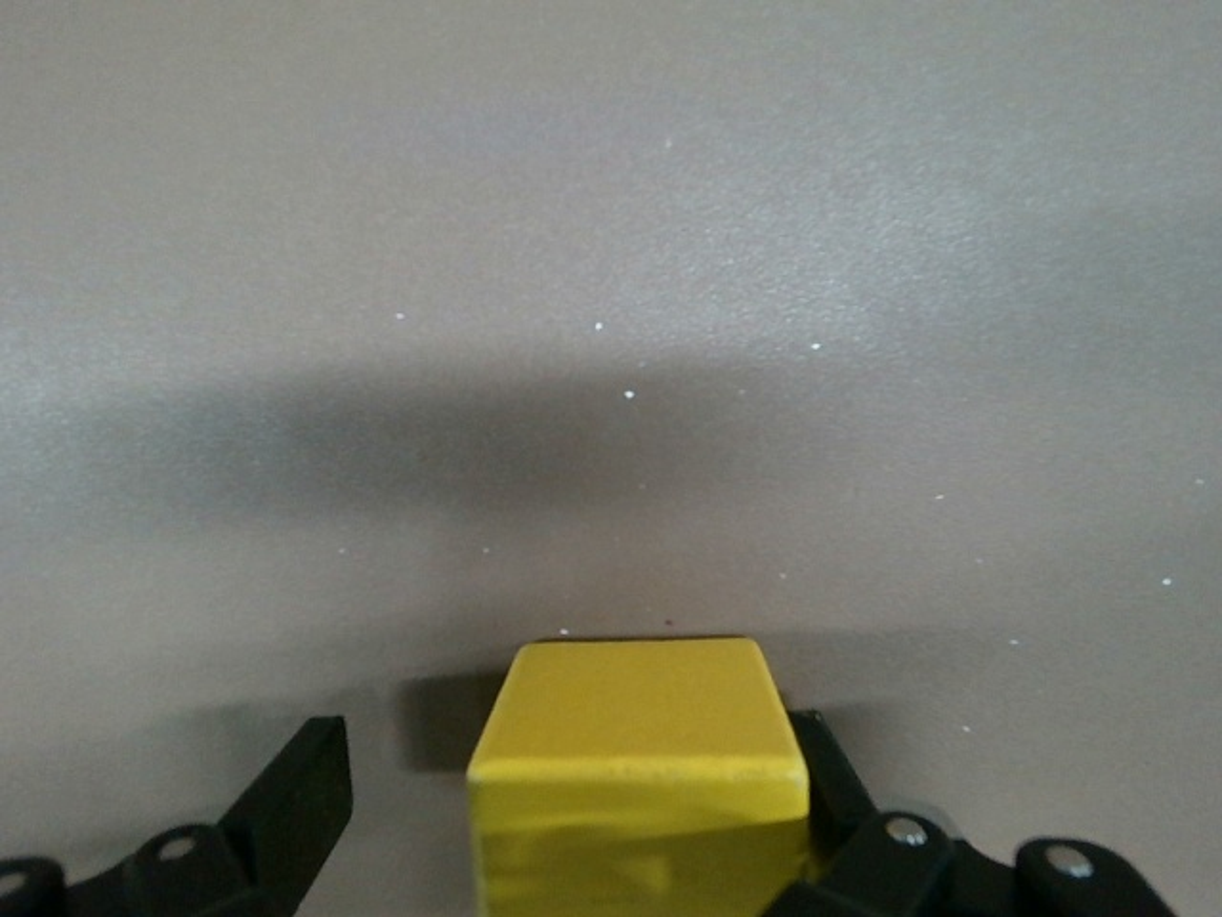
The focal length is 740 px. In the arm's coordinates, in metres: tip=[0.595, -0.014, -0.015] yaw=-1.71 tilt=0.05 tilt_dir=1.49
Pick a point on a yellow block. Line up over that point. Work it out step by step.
Yellow block: at (638, 778)
Going straight down, the gripper lands at: (567, 730)
Offset right in the picture: about 0.017 m
Offset up in the picture: about 0.017 m, ignoring height (the point only appears below the landing spot because of the viewpoint)
Picture right, in the arm's axes = (cos(yaw), sin(yaw)) = (cos(-1.71), sin(-1.71)) = (-0.139, -0.990)
Picture up, in the arm's axes = (-sin(yaw), cos(yaw)) = (0.990, -0.139)
Move = offset right * picture right + offset up * picture up = 0.017 * (-0.139, -0.990) + 0.017 * (0.990, -0.139) = (0.014, -0.019) m
Goal = tip + move = (0.595, -0.014) + (0.014, -0.019) = (0.609, -0.033) m
Length of the move = sqrt(0.014^2 + (-0.019)^2) = 0.024 m
Already lined up (within 0.02 m)? 0.024 >= 0.02, so no
